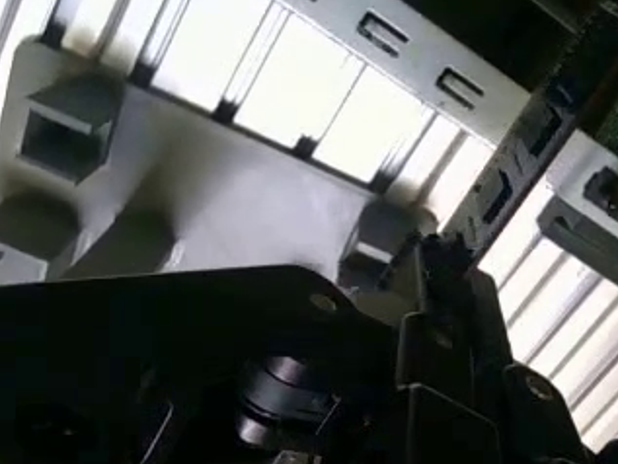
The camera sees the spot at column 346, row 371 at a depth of 10 cm.
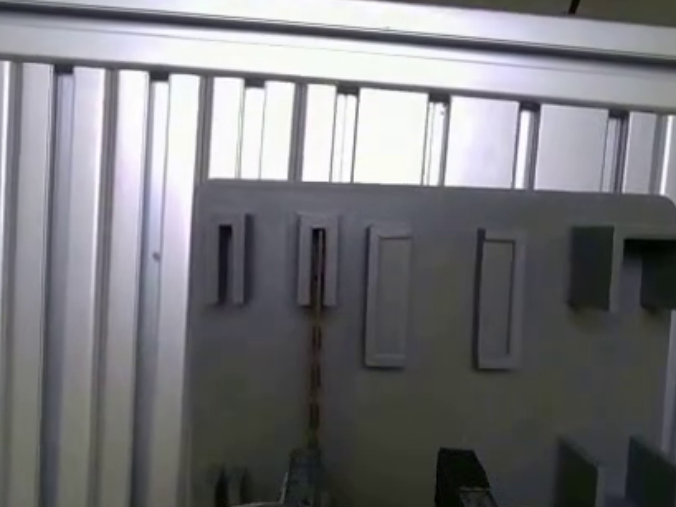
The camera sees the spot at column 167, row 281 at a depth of 28 cm.
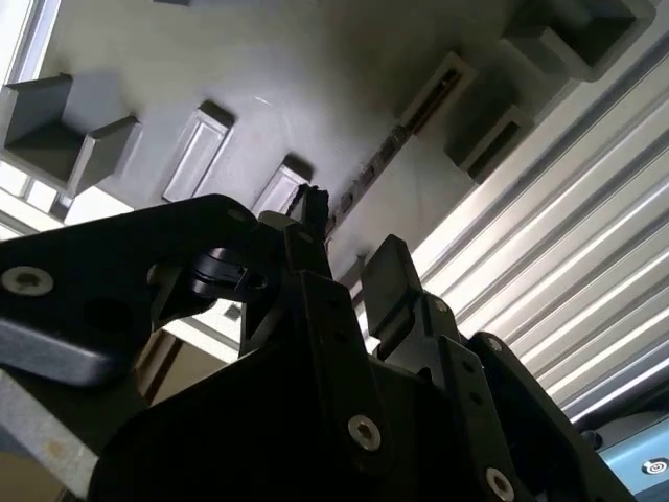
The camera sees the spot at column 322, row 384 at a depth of 7 cm.
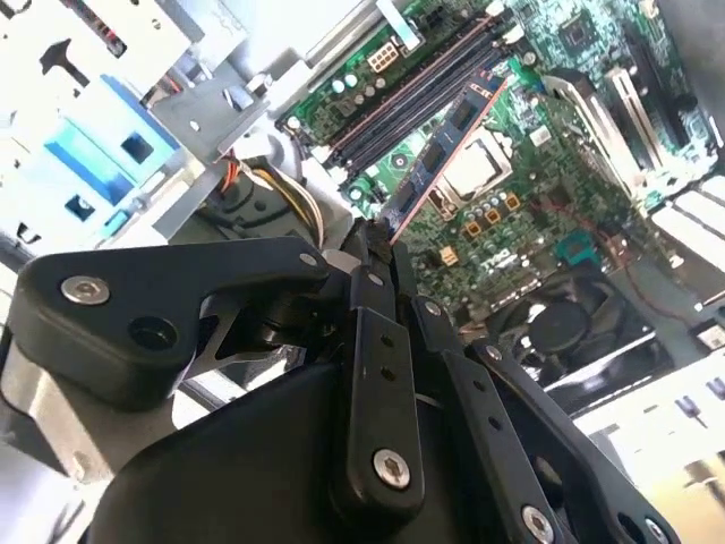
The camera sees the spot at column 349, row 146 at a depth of 34 cm.
